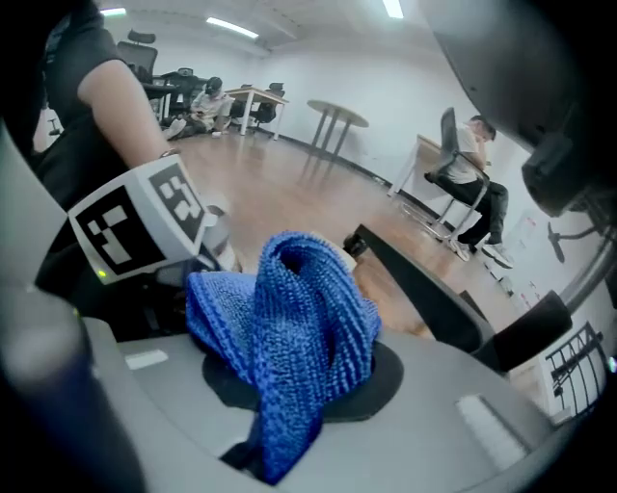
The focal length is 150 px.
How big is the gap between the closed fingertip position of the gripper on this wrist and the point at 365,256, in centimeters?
33.9

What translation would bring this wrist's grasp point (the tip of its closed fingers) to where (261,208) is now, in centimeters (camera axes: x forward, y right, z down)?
(31.5, -13.3, -15.8)

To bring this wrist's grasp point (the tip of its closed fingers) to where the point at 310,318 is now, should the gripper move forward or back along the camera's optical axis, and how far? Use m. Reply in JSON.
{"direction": "back", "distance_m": 0.047}

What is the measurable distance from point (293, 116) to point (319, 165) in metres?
1.880

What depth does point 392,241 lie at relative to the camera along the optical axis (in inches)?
22.35

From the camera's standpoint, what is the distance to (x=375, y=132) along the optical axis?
1.878 metres

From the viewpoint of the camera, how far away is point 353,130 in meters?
2.011

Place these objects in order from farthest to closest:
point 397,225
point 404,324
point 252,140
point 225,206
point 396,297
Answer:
point 252,140, point 397,225, point 225,206, point 396,297, point 404,324

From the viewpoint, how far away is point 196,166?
541 mm

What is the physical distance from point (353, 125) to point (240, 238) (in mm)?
2705

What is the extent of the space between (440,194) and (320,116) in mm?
2379

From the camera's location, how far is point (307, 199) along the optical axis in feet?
1.903

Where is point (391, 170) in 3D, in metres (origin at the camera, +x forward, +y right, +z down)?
(2.030, 1.370, -1.178)

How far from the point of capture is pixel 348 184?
3.639 ft

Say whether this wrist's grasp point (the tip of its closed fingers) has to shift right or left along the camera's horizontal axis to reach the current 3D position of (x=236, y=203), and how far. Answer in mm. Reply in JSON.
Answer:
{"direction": "left", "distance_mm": 207}

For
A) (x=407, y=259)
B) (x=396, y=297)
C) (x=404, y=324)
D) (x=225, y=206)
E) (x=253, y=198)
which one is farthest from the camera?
(x=253, y=198)

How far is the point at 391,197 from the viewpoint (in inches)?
56.43

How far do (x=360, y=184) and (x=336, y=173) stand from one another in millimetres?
246

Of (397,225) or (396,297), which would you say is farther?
(397,225)

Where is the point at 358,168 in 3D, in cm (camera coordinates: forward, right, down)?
(226.0, 86.1, -127.3)

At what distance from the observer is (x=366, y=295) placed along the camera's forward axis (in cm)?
29.0

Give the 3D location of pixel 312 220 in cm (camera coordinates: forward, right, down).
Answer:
(45.8, 1.5, -7.0)

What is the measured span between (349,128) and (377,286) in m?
2.709

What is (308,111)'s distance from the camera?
208.8 cm

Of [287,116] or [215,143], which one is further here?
[287,116]

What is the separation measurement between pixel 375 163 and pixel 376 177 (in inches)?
9.69

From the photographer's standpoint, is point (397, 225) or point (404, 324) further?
point (397, 225)
